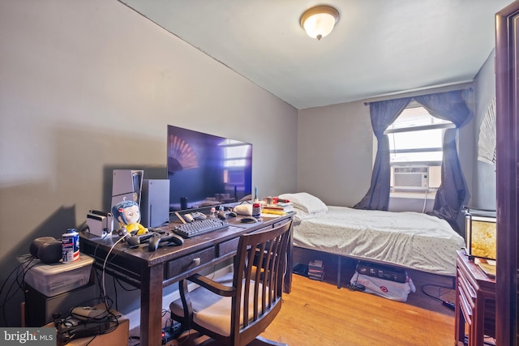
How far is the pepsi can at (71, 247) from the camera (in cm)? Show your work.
Opposite edges: (70, 228), (70, 262)
Physical span ~ 16.1 cm
Apparent span = 262 - 228 = 34 px
Focal length ~ 220 px
Distance from the camera = focal length * physical span / apparent span = 220 * 16.1 / 34 = 104.2 cm
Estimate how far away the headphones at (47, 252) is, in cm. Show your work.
Opposite edges: (29, 250), (61, 250)
Physical span ~ 15.5 cm
Apparent span = 61 - 29 = 32 px
Distance from the camera = focal length * physical span / apparent span = 220 * 15.5 / 32 = 106.6 cm
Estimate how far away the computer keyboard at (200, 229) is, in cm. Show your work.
Opposite edges: (174, 233), (226, 221)
Physical span ~ 31.7 cm
Apparent span = sqrt((226 - 174)**2 + (233 - 221)**2) = 53 px
Distance from the camera = focal length * physical span / apparent span = 220 * 31.7 / 53 = 131.6 cm
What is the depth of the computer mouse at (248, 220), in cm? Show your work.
Opposite edges: (240, 220), (257, 220)
Physical span ~ 12.8 cm
Apparent span = 257 - 240 = 17 px
Distance from the camera = focal length * physical span / apparent span = 220 * 12.8 / 17 = 165.6 cm
